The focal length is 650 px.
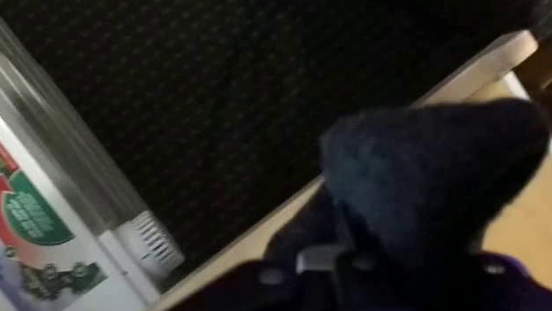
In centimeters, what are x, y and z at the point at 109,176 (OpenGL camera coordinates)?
(-21.9, -2.8, -85.7)

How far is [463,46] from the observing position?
125.7 cm

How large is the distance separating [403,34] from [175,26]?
43.2 cm

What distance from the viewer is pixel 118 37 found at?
1.182 m

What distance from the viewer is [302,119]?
122.7 cm

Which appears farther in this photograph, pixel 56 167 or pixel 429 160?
pixel 56 167

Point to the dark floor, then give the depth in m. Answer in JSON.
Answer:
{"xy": [211, 46], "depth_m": 1.204}

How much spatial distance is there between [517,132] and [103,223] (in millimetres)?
543

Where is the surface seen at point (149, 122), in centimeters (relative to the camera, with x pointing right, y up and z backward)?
(-23.1, 6.0, -119.4)

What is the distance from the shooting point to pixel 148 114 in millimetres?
1193

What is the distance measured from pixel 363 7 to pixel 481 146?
1.153 metres

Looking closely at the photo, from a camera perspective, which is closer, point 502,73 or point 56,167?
point 502,73

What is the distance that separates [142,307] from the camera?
576 millimetres

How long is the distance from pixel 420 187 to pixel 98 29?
3.714ft

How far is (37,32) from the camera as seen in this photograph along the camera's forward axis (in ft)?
3.819

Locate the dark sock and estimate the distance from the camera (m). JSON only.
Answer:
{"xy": [433, 168], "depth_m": 0.124}

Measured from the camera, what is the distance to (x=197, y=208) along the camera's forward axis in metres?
1.201

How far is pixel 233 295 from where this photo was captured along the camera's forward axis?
0.372 feet

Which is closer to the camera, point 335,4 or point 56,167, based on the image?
point 56,167
